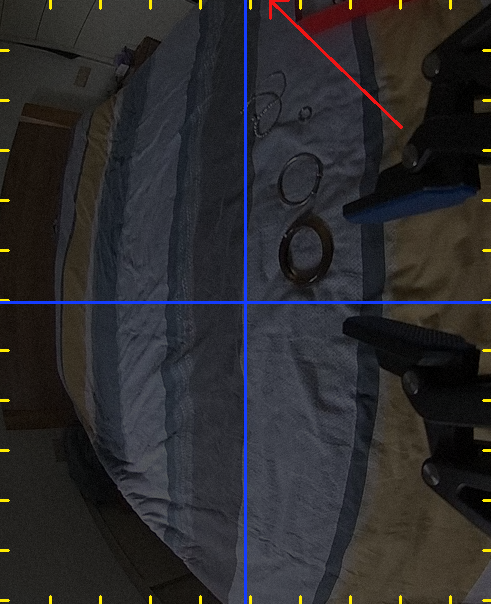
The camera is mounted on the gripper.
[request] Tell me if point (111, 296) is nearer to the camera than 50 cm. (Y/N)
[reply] N
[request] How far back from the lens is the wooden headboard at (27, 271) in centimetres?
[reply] The depth is 140.1 cm.
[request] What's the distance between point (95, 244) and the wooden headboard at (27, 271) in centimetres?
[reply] That's roughly 67.9 cm.
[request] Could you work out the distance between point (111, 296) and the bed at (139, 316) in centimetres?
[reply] ~24.8 cm
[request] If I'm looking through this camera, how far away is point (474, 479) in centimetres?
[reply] The camera is 4.9 cm from point (474, 479).
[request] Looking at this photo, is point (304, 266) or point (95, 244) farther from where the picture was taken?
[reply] It would be point (95, 244).
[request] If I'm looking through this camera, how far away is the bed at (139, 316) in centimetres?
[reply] That's 74.7 cm.
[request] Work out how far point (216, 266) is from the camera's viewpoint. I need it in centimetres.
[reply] Somewhere near 48.8 cm.
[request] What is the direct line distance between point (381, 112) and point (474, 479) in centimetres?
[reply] Estimated: 34.9 cm.
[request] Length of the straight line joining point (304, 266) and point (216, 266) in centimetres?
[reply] The distance is about 17.3 cm.
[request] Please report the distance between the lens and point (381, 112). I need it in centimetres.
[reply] 27.4 cm or so.
